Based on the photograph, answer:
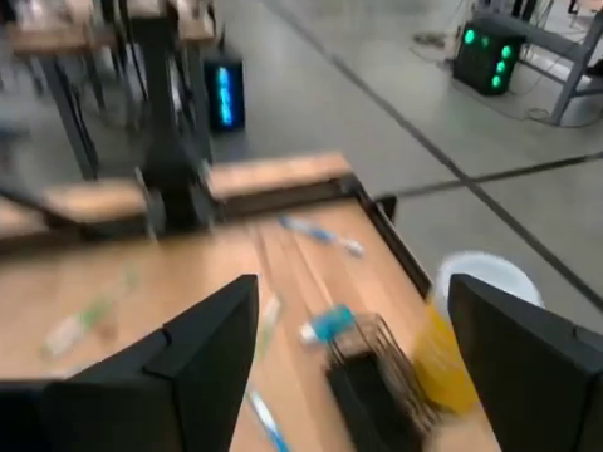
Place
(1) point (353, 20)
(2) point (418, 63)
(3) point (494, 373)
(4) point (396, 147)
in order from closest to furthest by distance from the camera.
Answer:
(3) point (494, 373) → (4) point (396, 147) → (2) point (418, 63) → (1) point (353, 20)

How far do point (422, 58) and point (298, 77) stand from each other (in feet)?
4.426

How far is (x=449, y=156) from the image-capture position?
8.576 feet

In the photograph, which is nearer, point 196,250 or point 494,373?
point 494,373

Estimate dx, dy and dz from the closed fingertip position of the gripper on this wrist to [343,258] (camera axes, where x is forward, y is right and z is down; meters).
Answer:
(0.637, 0.062, 0.041)

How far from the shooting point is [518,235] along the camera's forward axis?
2.046m

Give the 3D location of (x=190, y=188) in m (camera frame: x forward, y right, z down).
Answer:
(0.757, -0.202, -0.068)

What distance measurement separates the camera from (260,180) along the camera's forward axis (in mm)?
905

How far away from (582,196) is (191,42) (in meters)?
2.276

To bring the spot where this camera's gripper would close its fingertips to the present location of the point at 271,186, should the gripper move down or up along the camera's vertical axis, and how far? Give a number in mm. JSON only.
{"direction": "up", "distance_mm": 103}

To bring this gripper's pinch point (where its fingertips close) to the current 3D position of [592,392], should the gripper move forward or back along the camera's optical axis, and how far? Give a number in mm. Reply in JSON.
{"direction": "back", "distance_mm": 51}

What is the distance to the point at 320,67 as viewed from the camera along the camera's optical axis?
3.716m

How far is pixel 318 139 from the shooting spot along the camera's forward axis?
2.720 meters

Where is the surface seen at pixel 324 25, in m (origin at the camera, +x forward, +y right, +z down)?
(4.622, 0.272, -2.296)

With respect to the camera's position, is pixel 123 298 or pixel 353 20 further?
pixel 353 20

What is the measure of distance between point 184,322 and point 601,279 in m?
2.276

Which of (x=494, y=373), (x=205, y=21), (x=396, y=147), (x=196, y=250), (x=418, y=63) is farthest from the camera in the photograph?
(x=418, y=63)

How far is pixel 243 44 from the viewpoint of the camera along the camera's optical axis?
4.089 m

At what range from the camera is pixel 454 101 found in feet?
10.601

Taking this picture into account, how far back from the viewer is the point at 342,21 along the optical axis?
4.751m

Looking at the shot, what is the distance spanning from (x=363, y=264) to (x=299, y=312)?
15.7 cm

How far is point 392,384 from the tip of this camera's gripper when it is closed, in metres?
0.469

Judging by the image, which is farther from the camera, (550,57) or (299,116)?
(550,57)

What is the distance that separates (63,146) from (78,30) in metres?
1.074

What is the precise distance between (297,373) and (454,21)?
5.235 meters

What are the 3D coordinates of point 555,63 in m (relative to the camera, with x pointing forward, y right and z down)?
(3.268, 2.128, -1.360)

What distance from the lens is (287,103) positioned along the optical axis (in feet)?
10.200
